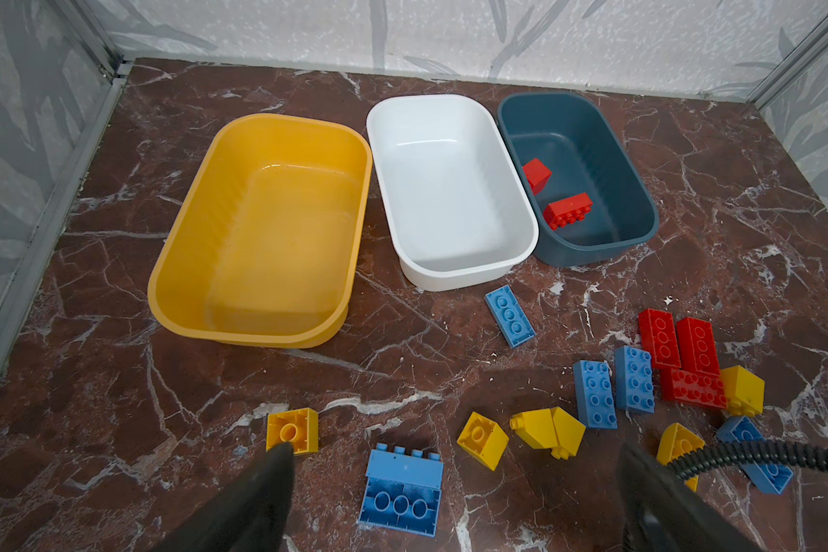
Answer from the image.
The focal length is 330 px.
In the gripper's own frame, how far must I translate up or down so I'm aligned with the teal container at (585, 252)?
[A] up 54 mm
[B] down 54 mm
[B] down 54 mm
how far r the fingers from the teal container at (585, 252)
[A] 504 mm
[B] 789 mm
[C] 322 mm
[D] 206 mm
[C] 322 mm
